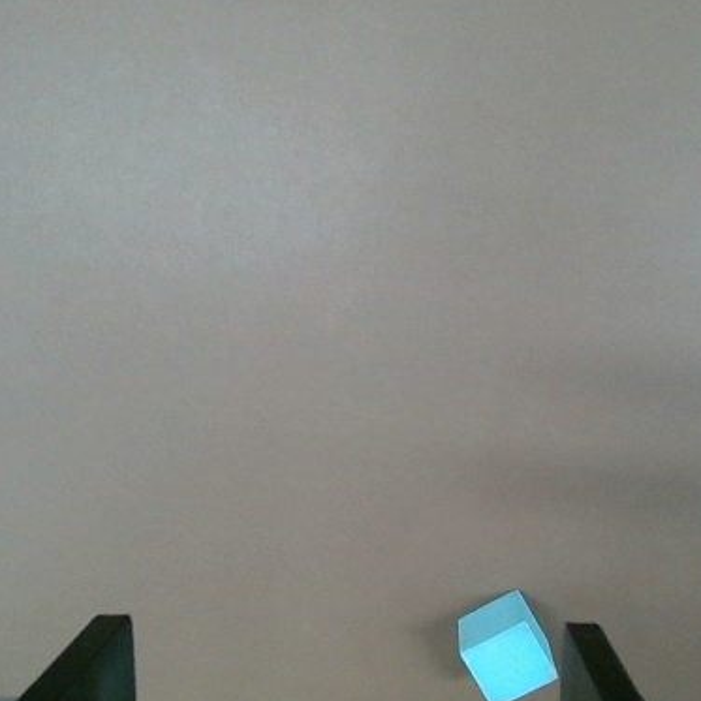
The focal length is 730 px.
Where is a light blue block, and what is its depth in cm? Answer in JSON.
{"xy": [506, 649], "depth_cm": 58.9}
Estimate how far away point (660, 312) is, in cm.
60.1
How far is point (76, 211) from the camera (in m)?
0.608
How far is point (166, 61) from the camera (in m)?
0.584
